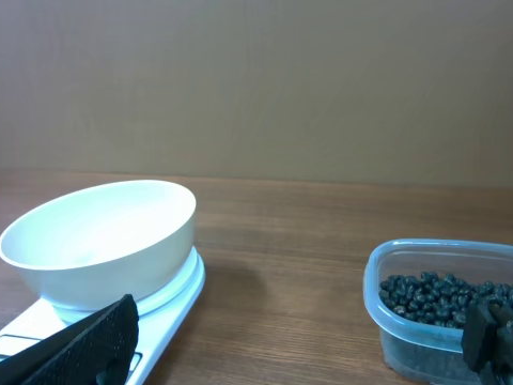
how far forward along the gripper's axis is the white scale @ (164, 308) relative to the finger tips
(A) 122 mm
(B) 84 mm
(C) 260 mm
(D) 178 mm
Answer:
(D) 178 mm
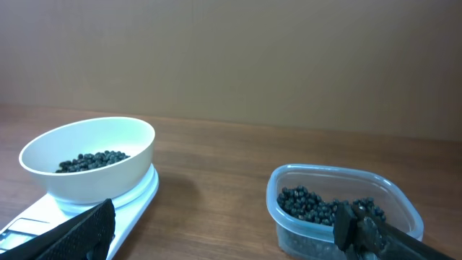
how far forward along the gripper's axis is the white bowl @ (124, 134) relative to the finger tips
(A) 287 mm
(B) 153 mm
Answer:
(A) 287 mm
